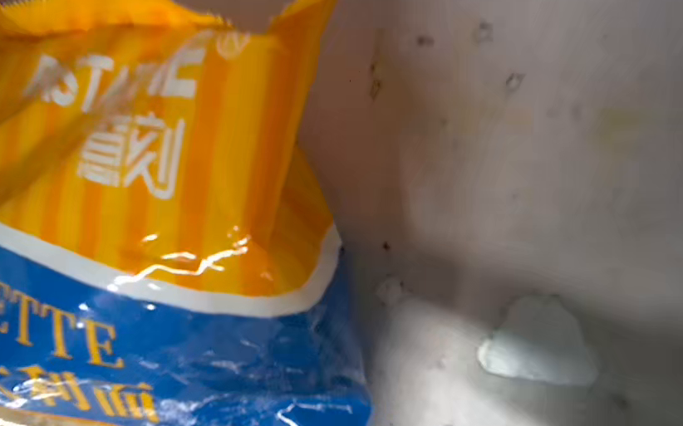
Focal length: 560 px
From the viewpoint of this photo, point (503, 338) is 12.2 cm away.
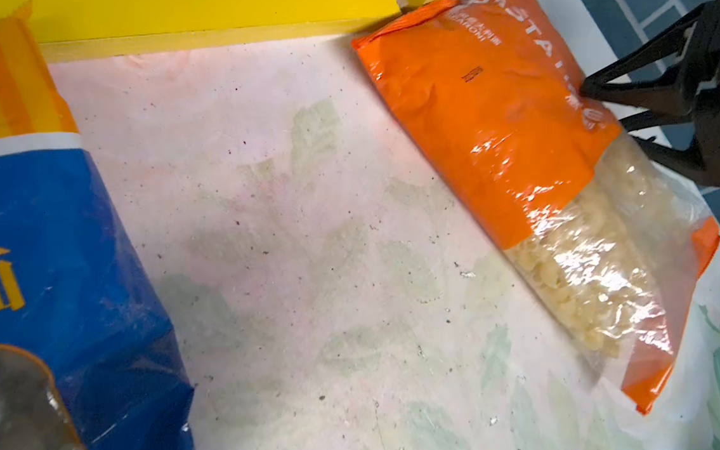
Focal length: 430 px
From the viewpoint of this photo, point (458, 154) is 25.3 cm away.
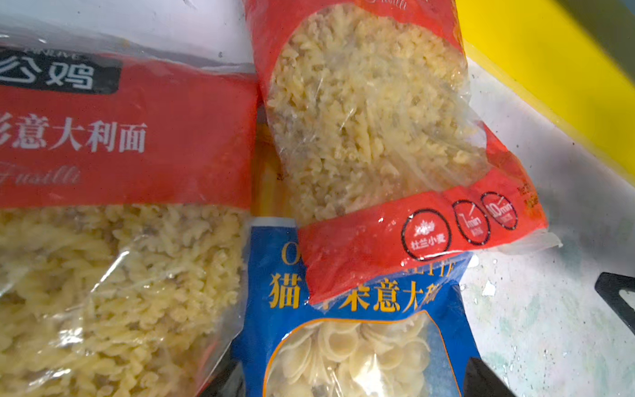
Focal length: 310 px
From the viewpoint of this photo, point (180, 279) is 14.8 cm away.
